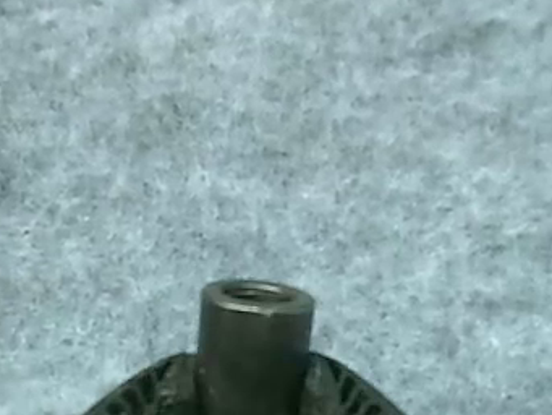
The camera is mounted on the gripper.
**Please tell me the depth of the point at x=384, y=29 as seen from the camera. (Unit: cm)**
Around 14.4 centimeters

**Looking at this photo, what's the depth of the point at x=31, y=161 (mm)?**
Around 160 millimeters

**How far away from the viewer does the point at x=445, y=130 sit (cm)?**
Around 14.0 centimeters

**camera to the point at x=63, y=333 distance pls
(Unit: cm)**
Around 15.5 centimeters

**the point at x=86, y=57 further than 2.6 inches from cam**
Yes

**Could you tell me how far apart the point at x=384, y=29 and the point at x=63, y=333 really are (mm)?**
Around 91 millimeters

